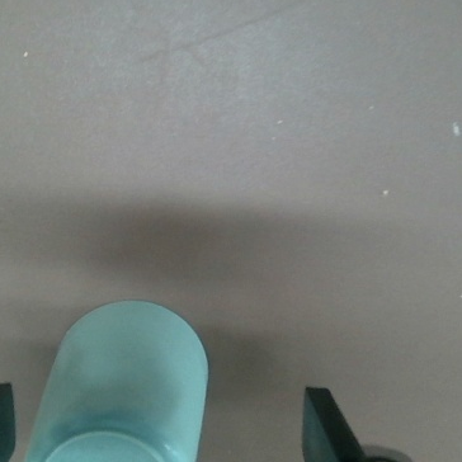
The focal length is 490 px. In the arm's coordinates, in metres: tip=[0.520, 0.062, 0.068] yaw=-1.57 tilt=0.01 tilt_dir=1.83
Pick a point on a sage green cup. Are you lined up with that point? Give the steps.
Sage green cup: pixel (119, 414)
Going straight down, the gripper lands at: (163, 399)
Gap right in the picture ≈ -0.013 m
Gap up in the picture ≈ 0.001 m
Picture right, in the arm's axes = (cos(yaw), sin(yaw)) = (cos(-1.57), sin(-1.57)) = (0.001, -1.000)
Picture up, in the arm's axes = (-sin(yaw), cos(yaw)) = (1.000, 0.001)
Move = gap right * picture right + gap up * picture up = -0.013 * (0.001, -1.000) + 0.001 * (1.000, 0.001) = (0.001, 0.013) m
Goal = tip + move = (0.520, 0.062) + (0.001, 0.013) = (0.521, 0.075) m
Distance to move = sqrt(0.001^2 + 0.013^2) = 0.013 m
Lined up (within 0.02 m)? 0.013 < 0.02, so yes
